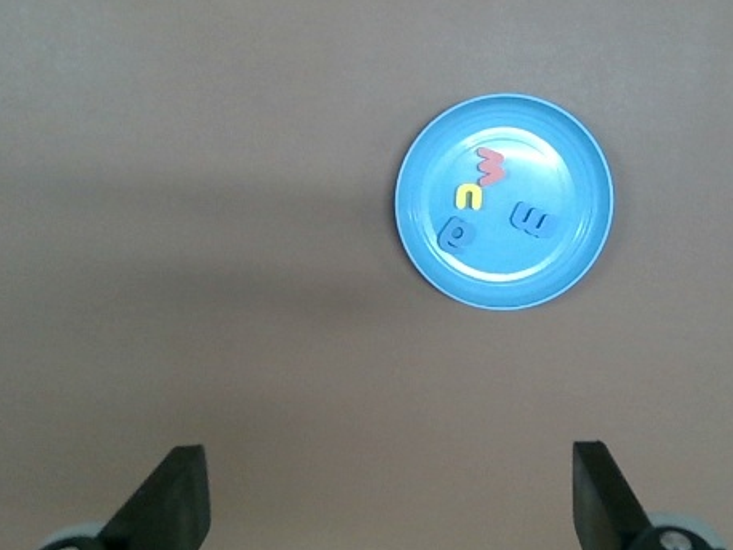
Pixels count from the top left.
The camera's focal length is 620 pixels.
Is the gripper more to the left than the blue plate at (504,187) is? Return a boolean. true
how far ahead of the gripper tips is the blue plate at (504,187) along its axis 42.0 cm more.
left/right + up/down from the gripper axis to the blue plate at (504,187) It's 8.2 cm to the right and 4.7 cm up.
